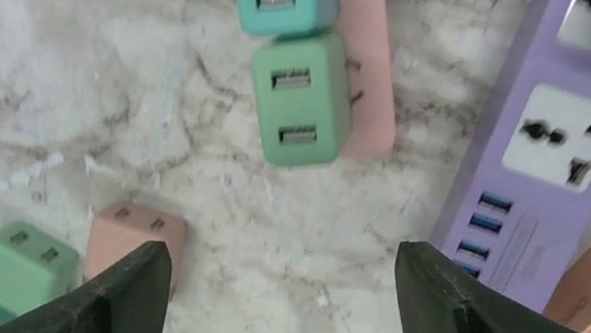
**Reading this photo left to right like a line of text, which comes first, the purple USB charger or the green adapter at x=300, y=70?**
the green adapter

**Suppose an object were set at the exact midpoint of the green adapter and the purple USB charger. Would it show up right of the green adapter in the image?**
yes

